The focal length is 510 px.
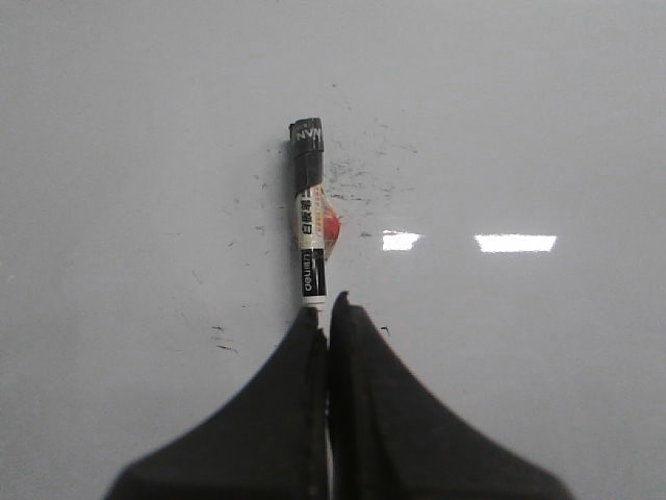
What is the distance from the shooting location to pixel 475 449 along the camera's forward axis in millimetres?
66

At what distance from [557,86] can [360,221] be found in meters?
0.156

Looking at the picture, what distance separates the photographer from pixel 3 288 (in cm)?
33.0

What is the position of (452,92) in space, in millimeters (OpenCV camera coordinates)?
(78, -89, 338)

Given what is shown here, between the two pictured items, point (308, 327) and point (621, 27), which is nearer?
point (308, 327)

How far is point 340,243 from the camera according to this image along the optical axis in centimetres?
33.0

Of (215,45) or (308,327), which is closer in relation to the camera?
(308,327)

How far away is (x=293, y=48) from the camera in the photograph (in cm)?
34.2

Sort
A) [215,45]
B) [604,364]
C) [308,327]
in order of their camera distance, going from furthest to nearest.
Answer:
[215,45]
[604,364]
[308,327]

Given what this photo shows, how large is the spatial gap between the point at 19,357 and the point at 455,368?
276 mm

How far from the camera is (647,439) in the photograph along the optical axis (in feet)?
1.032

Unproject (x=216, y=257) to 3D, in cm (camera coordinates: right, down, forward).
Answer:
(-7.6, 2.0, 33.0)

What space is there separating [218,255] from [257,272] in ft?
0.091

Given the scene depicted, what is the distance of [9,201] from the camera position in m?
0.334

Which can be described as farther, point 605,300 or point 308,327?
point 605,300

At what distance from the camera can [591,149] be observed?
333 millimetres

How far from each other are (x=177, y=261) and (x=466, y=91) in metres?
0.219

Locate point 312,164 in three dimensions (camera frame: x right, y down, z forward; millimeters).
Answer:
(-12, -37, 298)

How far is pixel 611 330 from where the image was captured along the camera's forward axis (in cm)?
32.2

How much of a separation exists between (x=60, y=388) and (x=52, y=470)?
0.051 metres

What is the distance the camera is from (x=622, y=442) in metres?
0.315

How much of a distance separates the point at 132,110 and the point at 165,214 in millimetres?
72

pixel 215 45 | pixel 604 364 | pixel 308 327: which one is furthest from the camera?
pixel 215 45
